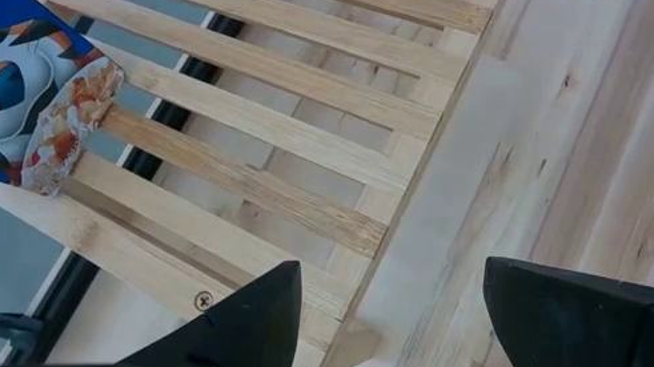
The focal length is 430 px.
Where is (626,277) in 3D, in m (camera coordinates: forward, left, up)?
(0.291, -0.214, -0.067)

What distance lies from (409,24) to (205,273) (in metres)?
0.165

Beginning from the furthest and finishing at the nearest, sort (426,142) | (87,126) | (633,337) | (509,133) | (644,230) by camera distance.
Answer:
1. (509,133)
2. (644,230)
3. (87,126)
4. (426,142)
5. (633,337)

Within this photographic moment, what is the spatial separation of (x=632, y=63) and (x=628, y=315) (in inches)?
14.46

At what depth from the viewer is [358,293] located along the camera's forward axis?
17.0 cm

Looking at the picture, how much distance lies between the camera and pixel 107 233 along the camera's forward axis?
20.0cm

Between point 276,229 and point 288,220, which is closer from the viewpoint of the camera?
point 288,220

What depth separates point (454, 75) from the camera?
0.181m

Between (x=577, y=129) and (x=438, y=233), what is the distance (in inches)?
5.46

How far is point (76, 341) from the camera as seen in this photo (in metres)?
0.391

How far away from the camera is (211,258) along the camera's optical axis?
0.190 metres

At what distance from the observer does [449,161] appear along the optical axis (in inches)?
13.92

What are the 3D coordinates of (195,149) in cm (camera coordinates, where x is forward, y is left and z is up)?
(20.4, 6.1, 1.5)

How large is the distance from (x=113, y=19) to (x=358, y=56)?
135 millimetres

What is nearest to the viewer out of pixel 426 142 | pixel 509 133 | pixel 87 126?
pixel 426 142

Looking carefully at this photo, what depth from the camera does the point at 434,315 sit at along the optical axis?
1.042ft

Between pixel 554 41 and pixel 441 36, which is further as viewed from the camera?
pixel 554 41

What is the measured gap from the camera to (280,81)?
19.8cm

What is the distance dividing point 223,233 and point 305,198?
4.0cm

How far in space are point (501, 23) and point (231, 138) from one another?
0.269m

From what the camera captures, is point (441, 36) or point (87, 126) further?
point (87, 126)

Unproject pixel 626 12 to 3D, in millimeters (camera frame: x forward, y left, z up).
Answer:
(354, -253, 145)

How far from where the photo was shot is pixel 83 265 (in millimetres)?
383
